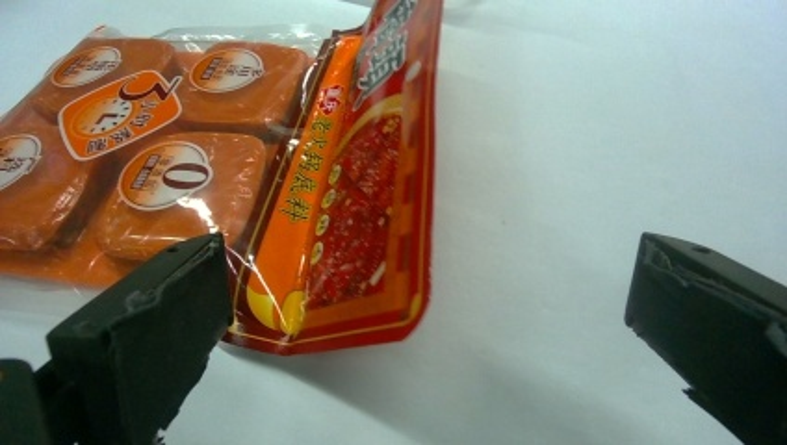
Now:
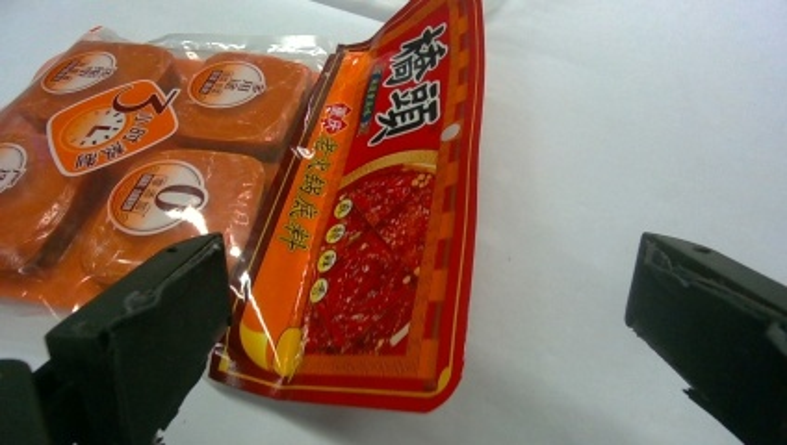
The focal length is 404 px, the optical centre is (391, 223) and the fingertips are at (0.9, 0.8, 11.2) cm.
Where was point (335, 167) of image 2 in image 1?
[331, 143]
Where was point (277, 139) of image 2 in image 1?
[276, 120]
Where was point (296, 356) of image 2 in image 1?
[300, 316]
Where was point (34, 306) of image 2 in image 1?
[56, 282]
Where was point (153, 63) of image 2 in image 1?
[156, 56]
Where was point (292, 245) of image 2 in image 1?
[294, 217]
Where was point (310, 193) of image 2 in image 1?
[310, 169]
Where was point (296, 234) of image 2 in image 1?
[297, 207]
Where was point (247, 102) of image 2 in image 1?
[247, 86]
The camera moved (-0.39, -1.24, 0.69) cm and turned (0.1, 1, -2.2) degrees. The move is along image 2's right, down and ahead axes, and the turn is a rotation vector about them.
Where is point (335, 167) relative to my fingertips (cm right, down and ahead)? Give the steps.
In image 1: (331, 143)
Lens distortion: small
With the camera's turn undone = (331, 143) rotated by (-0.1, -1, 2.2) degrees = (327, 141)
Disparity in y = 141 - 167 = -26 px
Pixels from centre = 141 - 223 = -82 px
Depth = (focal length * move down - pixels from centre * move ahead) / disparity = (404 * (-1.24) - (-82) * 0.69) / (-26) = (-500.96 - (-56.58)) / (-26) = -444.38 / (-26) = 17.1 cm
Right of the camera = (x - centre x) * depth / focal length = (335 - 391) * 17.1 / 404 = -2.4 cm
Down from the camera = (y - centre y) * depth / focal length = (167 - 223) * 17.1 / 404 = -2.4 cm
Offset = (right, down, depth) - fingertips = (-2.4, -2.4, 17.1) - (0.9, 0.8, 11.2) = (-3.3, -3.2, 5.9) cm
Is that point where the fingertips would close? no
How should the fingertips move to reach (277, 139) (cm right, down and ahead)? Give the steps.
In image 1: (276, 120)
Lens distortion: small
With the camera's turn undone = (276, 120) rotated by (-0.1, -1, 2.2) degrees = (272, 116)
Disparity in y = 116 - 139 = -23 px
Pixels from centre = 116 - 223 = -107 px
Depth = (focal length * move down - pixels from centre * move ahead) / disparity = (404 * (-1.24) - (-107) * 0.69) / (-23) = (-500.96 - (-73.83)) / (-23) = -427.13 / (-23) = 18.6 cm
Right of the camera = (x - centre x) * depth / focal length = (277 - 391) * 18.6 / 404 = -5.2 cm
Down from the camera = (y - centre y) * depth / focal length = (139 - 223) * 18.6 / 404 = -3.9 cm
Offset = (right, down, depth) - fingertips = (-5.2, -3.9, 18.6) - (0.9, 0.8, 11.2) = (-6.1, -4.7, 7.4) cm
Is that point where the fingertips would close? no
